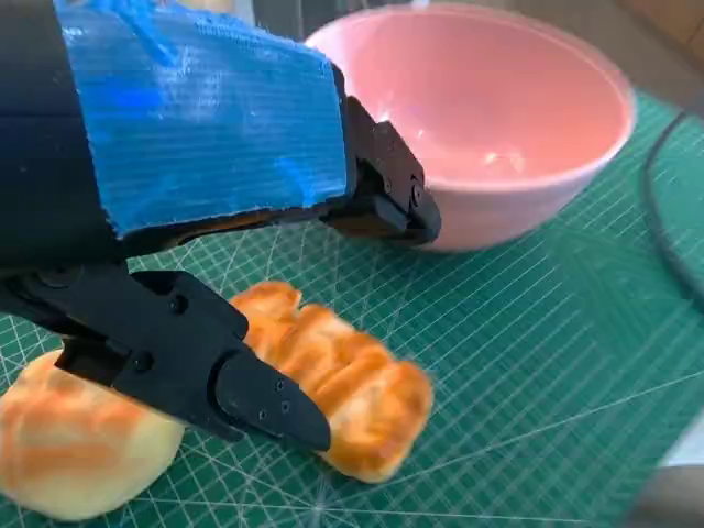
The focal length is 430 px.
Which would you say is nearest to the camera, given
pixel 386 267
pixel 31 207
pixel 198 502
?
pixel 31 207

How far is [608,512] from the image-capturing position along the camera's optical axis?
19.0 centimetres

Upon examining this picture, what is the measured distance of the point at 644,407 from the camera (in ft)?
0.719

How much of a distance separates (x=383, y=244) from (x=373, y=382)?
0.119 meters

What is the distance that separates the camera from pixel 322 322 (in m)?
0.205

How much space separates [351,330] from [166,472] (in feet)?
0.355

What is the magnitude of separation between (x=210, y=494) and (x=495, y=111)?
0.296m

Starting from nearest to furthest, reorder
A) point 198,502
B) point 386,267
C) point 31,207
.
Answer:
point 31,207
point 198,502
point 386,267

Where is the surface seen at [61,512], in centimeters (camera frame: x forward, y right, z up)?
(17.2, -11.7, -9.9)

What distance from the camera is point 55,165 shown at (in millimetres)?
51

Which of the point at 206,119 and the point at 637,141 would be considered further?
the point at 637,141

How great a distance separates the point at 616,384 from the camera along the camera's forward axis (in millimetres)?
227

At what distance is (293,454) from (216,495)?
1.49 inches

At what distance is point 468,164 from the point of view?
0.315 m

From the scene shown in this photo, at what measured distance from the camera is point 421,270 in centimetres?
27.4

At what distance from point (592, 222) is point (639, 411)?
0.135m

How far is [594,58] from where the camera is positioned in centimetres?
25.9

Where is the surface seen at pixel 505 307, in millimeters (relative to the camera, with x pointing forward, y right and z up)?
(257, 93, -24)

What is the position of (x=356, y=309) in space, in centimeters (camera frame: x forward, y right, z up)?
(25.6, 0.4, -2.5)

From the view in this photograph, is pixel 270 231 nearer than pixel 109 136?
No

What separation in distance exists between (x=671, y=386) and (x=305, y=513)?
0.199 metres

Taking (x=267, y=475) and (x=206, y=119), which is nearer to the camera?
(x=206, y=119)

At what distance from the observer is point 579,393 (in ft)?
0.734
